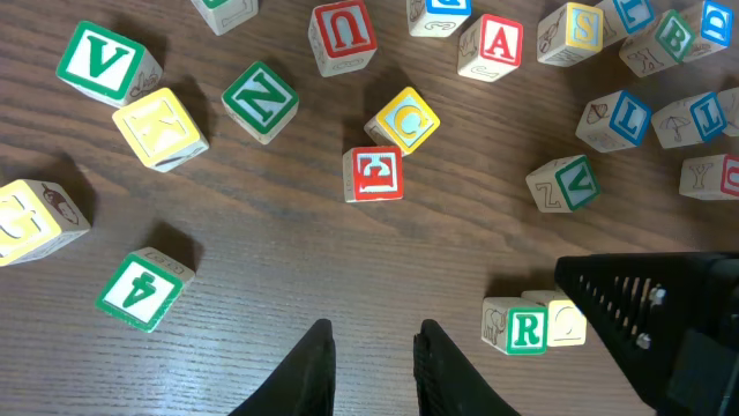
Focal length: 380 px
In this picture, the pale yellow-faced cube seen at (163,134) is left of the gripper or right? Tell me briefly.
It's left for the pale yellow-faced cube seen at (163,134).
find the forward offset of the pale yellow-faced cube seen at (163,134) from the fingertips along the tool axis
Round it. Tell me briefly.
11cm more.
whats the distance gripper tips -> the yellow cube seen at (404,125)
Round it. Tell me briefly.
Around 15cm to the yellow cube seen at (404,125).
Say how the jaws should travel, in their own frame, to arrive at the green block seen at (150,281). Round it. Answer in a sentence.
The gripper should go 11cm to the left, 4cm down and 8cm forward.
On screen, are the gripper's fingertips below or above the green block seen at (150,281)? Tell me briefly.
The gripper's fingertips appear below the green block seen at (150,281) in the image.
